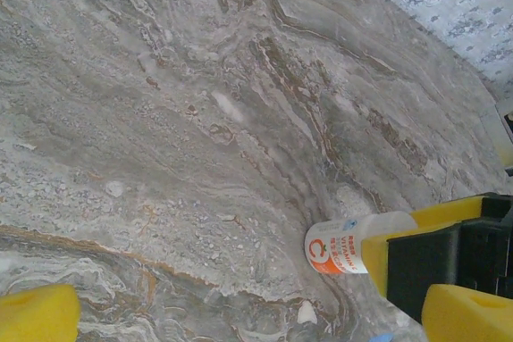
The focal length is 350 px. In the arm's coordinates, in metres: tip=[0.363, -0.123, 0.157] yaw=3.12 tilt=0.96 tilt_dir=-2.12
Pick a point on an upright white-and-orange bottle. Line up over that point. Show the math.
Upright white-and-orange bottle: at (339, 246)
Spot straight below the gripper: (109, 299)
Gap right in the image ≈ 0.153 m
Gap up in the image ≈ 0.037 m
Image right, in the arm's axes = (cos(yaw), sin(yaw)) = (cos(3.12), sin(3.12)) = (-1.000, 0.022)
Image up, in the arm's axes = (-sin(yaw), cos(yaw)) = (-0.022, -1.000)
Move = gap right * image right + gap up * image up = 0.153 * (-1.000, 0.022) + 0.037 * (-0.022, -1.000) = (-0.154, -0.034) m
New position = tip + move = (0.363, -0.123) + (-0.154, -0.034) = (0.209, -0.157) m
Length of the move = sqrt((-0.154)^2 + (-0.034)^2) = 0.158 m
Lined up before moving (within 0.02 m)? 0.158 >= 0.02, so no
